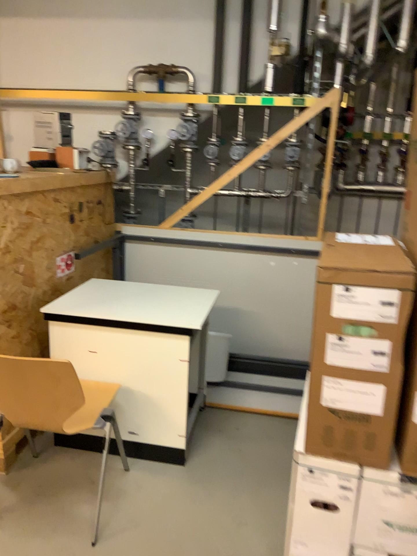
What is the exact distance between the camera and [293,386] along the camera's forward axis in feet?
10.0

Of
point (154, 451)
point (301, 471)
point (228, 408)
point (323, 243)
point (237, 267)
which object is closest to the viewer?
point (301, 471)

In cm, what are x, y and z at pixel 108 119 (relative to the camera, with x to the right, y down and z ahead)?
(-84, -130, 394)

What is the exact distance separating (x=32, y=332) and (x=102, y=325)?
40 cm

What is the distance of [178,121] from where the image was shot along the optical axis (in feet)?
12.6

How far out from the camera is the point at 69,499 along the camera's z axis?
2.07m

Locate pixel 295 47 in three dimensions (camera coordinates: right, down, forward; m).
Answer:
(0.69, -1.77, 3.65)

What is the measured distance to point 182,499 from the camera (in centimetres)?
210

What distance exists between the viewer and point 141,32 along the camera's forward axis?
3.73 metres

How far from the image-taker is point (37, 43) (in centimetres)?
388

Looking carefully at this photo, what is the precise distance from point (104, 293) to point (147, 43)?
230cm

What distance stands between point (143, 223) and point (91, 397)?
74.5 inches

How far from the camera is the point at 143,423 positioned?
2.32 m

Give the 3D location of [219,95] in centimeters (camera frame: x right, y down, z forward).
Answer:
(9, -137, 358)

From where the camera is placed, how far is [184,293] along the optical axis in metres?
2.67

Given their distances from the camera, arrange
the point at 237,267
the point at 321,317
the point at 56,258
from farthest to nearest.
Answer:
the point at 237,267
the point at 56,258
the point at 321,317

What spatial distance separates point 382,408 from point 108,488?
1.38m

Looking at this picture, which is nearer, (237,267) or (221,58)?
(237,267)

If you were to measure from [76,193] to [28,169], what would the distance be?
31 centimetres

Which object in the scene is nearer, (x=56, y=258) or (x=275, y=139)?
(x=56, y=258)

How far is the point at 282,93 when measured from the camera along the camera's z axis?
4453mm

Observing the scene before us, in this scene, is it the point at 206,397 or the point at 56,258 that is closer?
the point at 56,258

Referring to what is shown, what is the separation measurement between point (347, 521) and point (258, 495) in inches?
28.7
